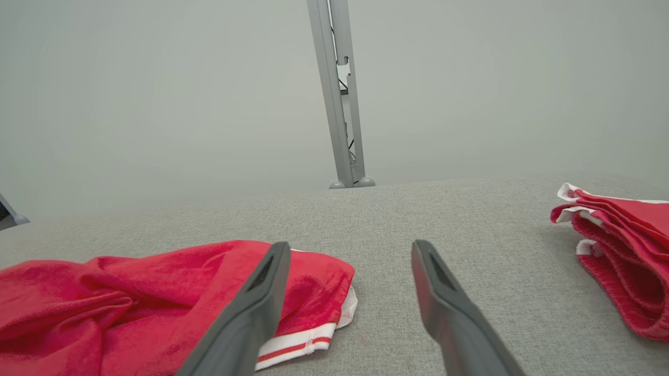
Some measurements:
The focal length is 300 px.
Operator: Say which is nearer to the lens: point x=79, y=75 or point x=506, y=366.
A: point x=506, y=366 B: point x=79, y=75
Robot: A
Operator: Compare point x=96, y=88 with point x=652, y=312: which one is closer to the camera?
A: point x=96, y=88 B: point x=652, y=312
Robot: B
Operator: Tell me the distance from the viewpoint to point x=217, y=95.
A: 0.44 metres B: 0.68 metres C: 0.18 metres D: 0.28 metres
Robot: B
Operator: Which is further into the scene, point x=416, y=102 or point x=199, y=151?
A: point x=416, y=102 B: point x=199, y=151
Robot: B
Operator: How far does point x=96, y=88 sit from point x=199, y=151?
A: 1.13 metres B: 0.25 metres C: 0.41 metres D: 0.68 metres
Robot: B
